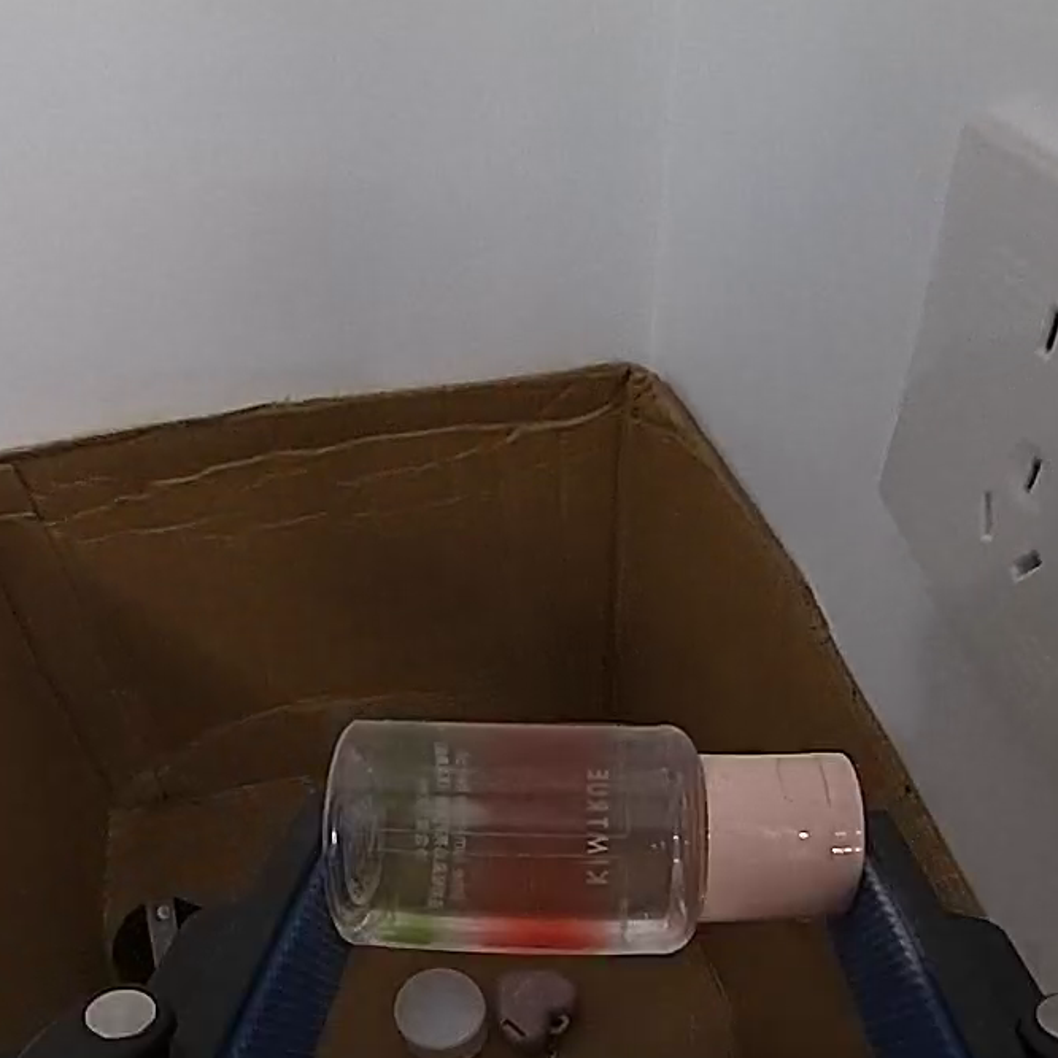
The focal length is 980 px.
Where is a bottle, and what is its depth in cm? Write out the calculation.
Pixel: (464, 834)
Edges: (324, 834), (862, 845)
Size in the image = √((862 - 324)² + (845 - 834)²) = 538 px
Actual size ≈ 6.0 cm
Distance from the camera = focal length × actual size / size in the image = 980 × 6.0 / 538 = 10.9 cm
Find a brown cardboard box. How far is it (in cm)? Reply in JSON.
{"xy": [127, 655], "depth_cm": 38.4}
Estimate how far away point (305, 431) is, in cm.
34.0
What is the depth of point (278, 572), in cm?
37.7
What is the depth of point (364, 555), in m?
0.38
